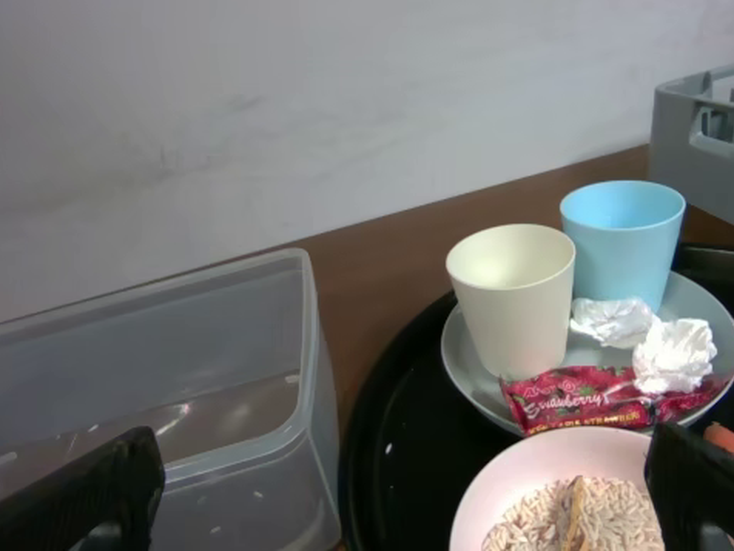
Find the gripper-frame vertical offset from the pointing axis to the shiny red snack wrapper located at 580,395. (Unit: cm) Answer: down: 11.8cm
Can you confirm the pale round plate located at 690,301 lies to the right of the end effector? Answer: yes
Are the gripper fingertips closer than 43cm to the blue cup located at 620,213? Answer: yes
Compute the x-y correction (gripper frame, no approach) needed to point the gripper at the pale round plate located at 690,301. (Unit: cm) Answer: right: 19.8cm; down: 9.8cm
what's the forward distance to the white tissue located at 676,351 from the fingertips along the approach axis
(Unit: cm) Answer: 18.1cm
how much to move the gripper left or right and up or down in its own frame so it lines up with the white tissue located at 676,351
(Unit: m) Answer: right: 0.164m; down: 0.103m
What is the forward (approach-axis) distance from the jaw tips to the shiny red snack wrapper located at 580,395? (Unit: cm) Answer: 15.8cm
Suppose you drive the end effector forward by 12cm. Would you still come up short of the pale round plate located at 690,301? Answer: yes
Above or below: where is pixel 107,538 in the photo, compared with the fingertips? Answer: below
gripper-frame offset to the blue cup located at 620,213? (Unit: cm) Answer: right: 15.2cm; down: 4.6cm; forward: 26.9cm
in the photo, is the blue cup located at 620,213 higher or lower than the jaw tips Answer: higher
